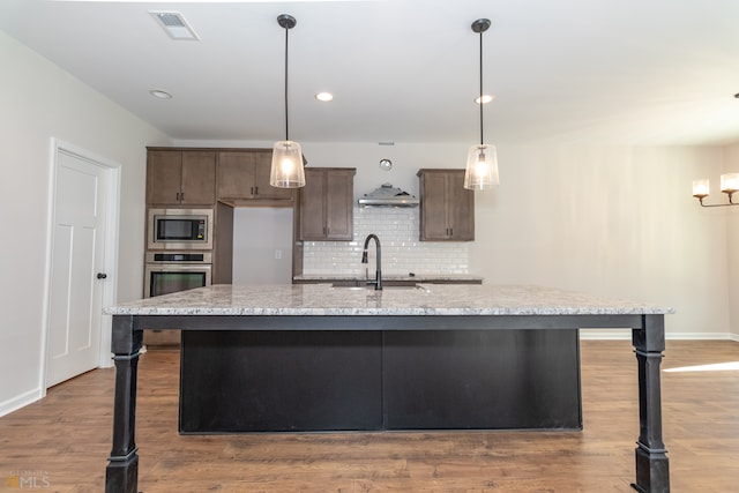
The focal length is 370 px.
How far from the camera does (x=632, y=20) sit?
7.66 feet

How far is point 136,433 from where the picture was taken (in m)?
2.26

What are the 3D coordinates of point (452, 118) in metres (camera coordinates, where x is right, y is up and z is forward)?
(0.89, 1.39, 4.05)

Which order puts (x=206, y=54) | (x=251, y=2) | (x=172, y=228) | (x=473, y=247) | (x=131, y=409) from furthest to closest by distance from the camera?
(x=473, y=247) > (x=172, y=228) > (x=206, y=54) > (x=251, y=2) > (x=131, y=409)

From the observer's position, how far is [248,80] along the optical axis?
3.17 m

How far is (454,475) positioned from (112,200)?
3.85 metres

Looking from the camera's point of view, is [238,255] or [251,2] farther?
[238,255]

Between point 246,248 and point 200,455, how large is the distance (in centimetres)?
350

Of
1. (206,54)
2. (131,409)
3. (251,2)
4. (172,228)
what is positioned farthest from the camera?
(172,228)

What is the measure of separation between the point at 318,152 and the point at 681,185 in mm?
4853

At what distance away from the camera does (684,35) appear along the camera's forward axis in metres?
2.49

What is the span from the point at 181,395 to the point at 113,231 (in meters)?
2.30

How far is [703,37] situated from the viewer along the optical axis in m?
2.52

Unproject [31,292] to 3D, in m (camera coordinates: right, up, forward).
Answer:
(-2.50, -0.34, 2.77)

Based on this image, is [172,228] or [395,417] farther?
[172,228]

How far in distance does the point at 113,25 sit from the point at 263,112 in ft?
5.10

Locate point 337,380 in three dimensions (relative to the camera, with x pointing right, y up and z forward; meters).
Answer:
(-0.19, -0.80, 2.22)

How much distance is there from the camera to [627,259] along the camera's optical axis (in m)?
4.97

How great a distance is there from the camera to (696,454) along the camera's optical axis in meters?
2.07

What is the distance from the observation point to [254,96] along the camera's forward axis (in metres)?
3.49

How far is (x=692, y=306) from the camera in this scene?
195 inches

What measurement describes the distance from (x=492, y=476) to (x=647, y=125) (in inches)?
167

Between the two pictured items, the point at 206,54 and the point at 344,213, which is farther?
the point at 344,213
